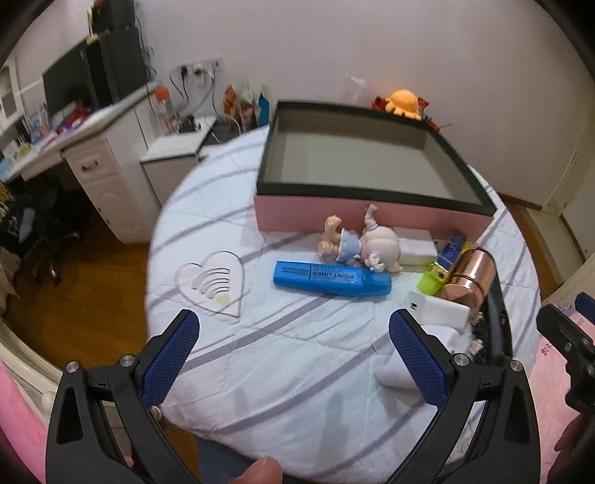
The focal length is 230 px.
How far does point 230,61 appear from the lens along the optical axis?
2.733 feet

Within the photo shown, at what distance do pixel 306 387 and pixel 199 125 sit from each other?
116.0 centimetres

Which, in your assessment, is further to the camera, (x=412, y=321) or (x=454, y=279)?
(x=454, y=279)

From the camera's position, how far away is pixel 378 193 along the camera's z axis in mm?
196

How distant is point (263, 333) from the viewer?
17.1 centimetres

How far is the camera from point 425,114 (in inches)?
40.09

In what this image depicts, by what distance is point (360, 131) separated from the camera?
1.184ft

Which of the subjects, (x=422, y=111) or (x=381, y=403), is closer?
(x=381, y=403)

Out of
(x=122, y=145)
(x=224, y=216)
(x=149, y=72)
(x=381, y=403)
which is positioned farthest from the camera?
(x=149, y=72)

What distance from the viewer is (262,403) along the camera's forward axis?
0.137m

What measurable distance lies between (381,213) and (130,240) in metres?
1.329

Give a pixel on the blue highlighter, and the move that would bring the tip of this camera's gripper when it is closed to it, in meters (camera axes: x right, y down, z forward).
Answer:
(331,279), offset (0.033, -0.006, 0.059)

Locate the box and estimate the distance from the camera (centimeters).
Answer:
(310, 213), 21.6 centimeters

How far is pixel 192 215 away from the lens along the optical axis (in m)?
0.244

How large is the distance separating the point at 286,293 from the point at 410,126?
1.227 feet

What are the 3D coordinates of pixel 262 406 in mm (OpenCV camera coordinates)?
(-21, 117, 136)

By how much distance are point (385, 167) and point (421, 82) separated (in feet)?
3.623

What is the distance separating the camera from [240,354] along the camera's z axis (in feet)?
0.523

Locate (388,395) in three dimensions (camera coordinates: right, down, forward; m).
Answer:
(0.075, 0.117, 0.139)
